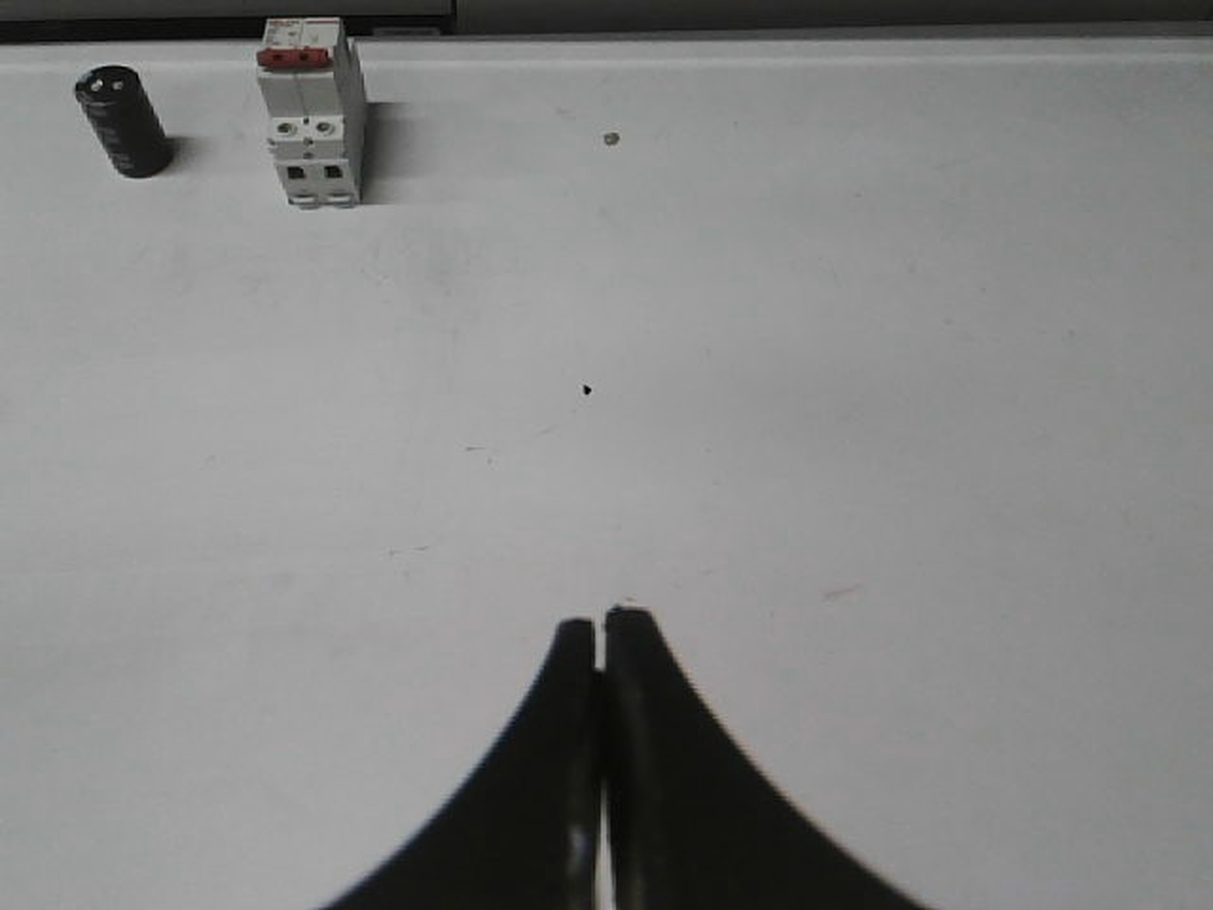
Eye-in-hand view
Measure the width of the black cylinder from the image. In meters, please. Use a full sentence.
The real-world width of the black cylinder is close to 0.029 meters.
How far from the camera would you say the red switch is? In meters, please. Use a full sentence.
The depth of the red switch is 0.440 meters.
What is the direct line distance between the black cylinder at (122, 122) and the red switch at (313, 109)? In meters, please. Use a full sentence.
As the crow flies, the black cylinder to the red switch is 0.095 meters.
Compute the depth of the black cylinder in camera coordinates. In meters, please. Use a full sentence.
The range from the camera to the black cylinder is 0.450 meters.
